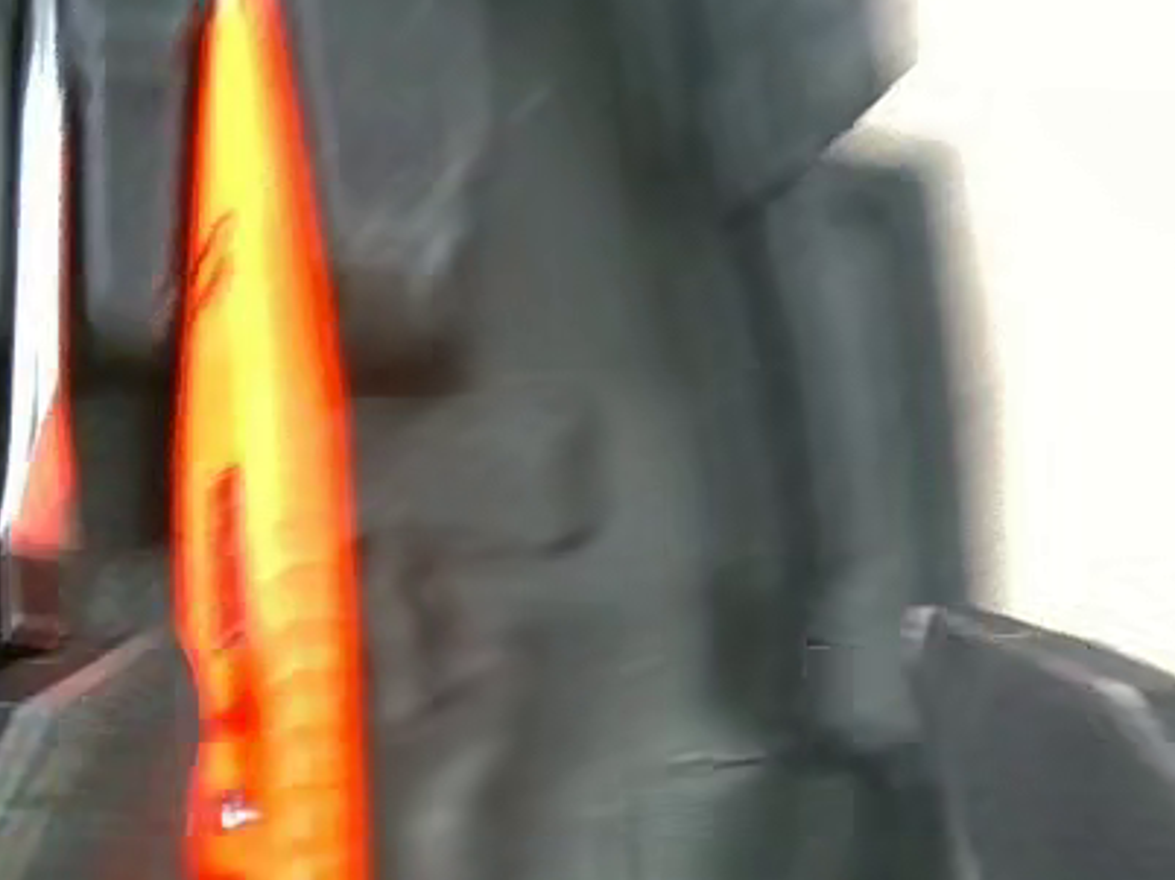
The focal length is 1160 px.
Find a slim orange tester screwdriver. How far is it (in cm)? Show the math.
Position in the image: (267, 594)
Edge pixels: (175, 482), (347, 473)
Span in pixels = √((347 − 175)² + (482 − 473)²) = 172 px
Actual span ≈ 1.7 cm
Distance = focal length × actual span ÷ span in pixels = 1160 × 1.7 ÷ 172 = 11.5 cm
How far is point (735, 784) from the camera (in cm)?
12.6
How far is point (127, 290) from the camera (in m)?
0.117
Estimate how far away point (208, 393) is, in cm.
11.6
